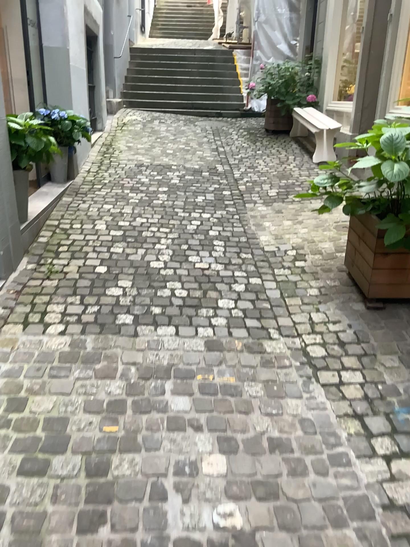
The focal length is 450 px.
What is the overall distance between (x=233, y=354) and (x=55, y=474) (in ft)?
3.38

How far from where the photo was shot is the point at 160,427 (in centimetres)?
182

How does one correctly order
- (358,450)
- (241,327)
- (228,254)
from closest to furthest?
(358,450), (241,327), (228,254)

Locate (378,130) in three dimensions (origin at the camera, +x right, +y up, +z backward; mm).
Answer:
(900, 710, -2346)

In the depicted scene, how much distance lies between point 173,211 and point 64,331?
204 centimetres

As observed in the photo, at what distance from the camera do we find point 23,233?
3.20 metres

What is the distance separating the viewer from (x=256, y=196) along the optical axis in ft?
15.3

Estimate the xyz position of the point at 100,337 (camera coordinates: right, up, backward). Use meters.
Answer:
(-0.54, -0.37, -2.37)

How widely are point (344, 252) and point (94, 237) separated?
1.88 m

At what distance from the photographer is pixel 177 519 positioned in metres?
1.48

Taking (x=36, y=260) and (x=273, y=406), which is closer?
(x=273, y=406)

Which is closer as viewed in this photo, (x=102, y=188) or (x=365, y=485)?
(x=365, y=485)

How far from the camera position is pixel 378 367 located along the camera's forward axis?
2.24 metres

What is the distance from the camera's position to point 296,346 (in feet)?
7.97

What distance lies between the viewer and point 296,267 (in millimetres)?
3256

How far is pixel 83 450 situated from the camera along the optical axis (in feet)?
5.55

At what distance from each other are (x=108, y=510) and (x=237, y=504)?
1.40 feet

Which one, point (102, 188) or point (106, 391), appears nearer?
point (106, 391)

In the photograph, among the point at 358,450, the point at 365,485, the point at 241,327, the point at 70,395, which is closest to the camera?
the point at 365,485

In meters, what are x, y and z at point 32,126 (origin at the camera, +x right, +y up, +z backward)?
(-1.12, 0.92, -2.95)

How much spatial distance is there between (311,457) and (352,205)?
57.2 inches

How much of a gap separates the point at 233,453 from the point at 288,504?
27cm

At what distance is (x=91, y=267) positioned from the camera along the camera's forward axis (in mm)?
3100
